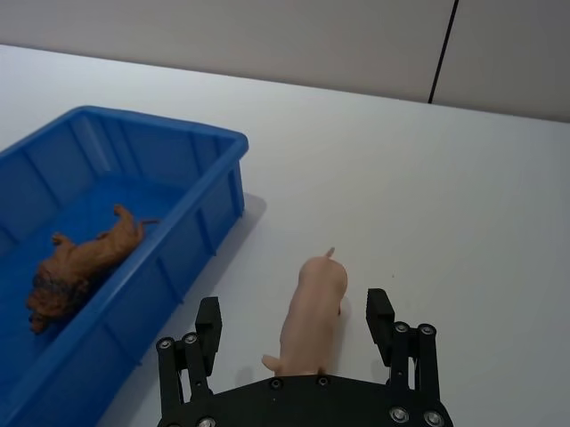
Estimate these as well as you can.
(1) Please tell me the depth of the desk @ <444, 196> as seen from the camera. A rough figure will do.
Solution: approximately 13 inches
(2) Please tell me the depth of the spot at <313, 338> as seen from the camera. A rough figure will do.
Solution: approximately 7 inches
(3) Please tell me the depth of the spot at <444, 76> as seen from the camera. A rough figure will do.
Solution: approximately 17 inches
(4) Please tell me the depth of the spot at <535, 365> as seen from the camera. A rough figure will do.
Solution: approximately 8 inches
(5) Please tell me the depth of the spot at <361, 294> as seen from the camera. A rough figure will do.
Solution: approximately 10 inches
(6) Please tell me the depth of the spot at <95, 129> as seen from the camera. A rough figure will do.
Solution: approximately 13 inches
